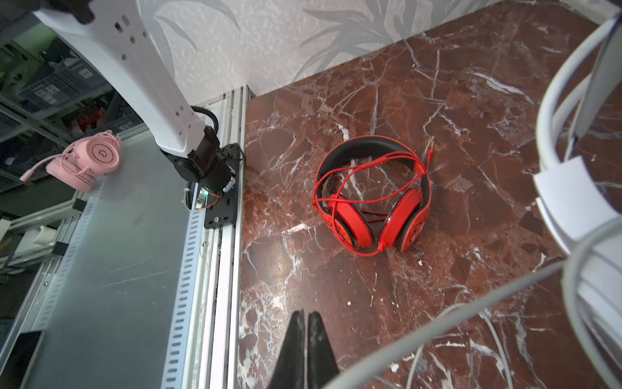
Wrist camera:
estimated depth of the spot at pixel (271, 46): 0.578 m
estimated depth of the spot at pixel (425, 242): 0.320 m
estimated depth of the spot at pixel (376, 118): 0.449 m
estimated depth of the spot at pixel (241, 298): 0.370 m
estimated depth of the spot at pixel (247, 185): 0.477 m
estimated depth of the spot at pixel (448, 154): 0.368 m
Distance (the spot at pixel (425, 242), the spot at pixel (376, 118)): 0.250 m
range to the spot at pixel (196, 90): 0.656 m
